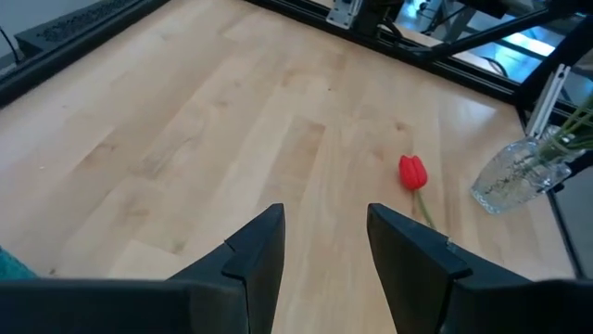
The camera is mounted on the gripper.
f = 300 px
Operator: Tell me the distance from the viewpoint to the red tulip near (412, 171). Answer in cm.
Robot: 39 cm
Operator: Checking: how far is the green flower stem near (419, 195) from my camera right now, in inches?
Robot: 16 in
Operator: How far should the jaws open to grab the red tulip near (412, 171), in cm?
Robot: 3 cm
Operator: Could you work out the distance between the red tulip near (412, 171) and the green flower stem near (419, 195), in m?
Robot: 0.04 m
